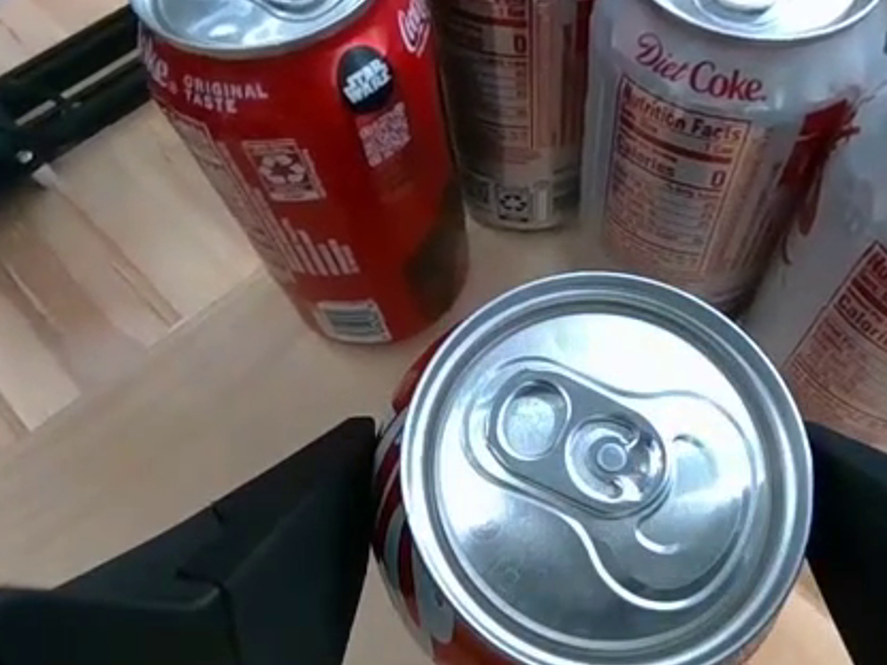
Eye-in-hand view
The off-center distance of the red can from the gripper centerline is 0.4 cm to the left.
